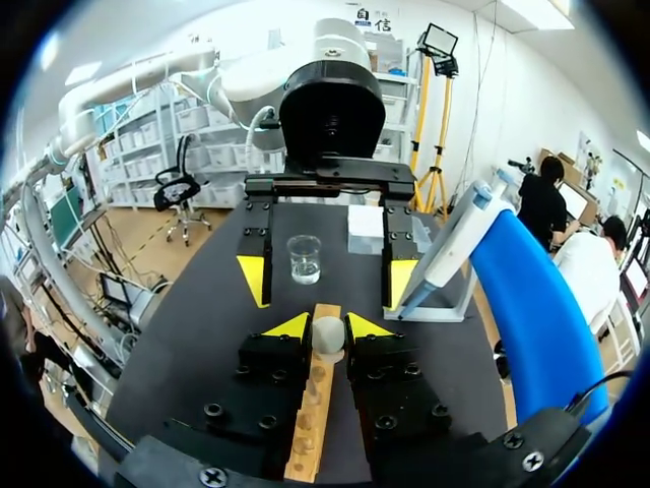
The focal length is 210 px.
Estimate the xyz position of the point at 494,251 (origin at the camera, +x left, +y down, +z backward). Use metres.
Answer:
(-0.156, 0.013, -0.158)

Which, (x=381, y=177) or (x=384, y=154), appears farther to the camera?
(x=384, y=154)

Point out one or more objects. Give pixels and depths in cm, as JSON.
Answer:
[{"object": "stopper", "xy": [327, 337], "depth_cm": 8.7}]

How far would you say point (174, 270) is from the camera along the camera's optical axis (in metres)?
1.437

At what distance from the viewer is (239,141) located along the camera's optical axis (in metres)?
1.744

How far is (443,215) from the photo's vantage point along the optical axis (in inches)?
85.27

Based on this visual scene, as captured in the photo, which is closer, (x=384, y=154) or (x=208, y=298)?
(x=208, y=298)

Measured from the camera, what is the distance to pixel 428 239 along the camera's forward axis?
49.7 centimetres

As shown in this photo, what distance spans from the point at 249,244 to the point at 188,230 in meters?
2.260

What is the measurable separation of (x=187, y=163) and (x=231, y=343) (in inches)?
86.77

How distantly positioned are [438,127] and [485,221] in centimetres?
222.4

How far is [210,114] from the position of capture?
5.008 feet

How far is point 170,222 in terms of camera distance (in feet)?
6.655

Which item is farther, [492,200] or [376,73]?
[376,73]

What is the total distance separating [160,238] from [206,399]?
7.409 ft

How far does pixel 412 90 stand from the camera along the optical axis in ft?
4.851

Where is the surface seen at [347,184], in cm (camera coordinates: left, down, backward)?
(-1.4, -4.0, -16.0)

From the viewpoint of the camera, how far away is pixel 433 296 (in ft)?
1.317
